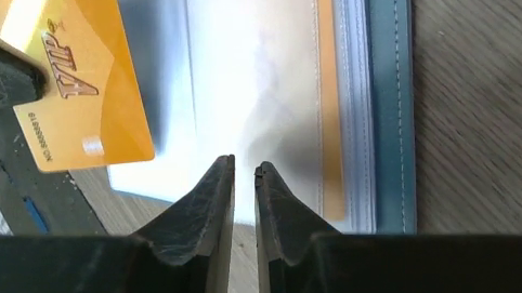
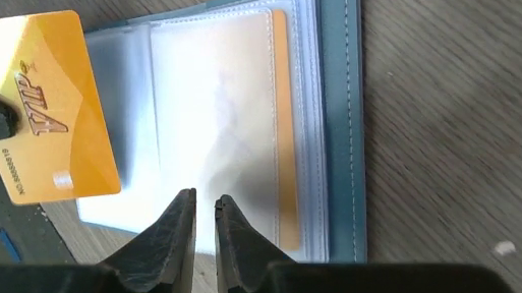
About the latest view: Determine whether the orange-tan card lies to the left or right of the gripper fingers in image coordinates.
Left
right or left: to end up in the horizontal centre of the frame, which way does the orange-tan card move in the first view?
Right
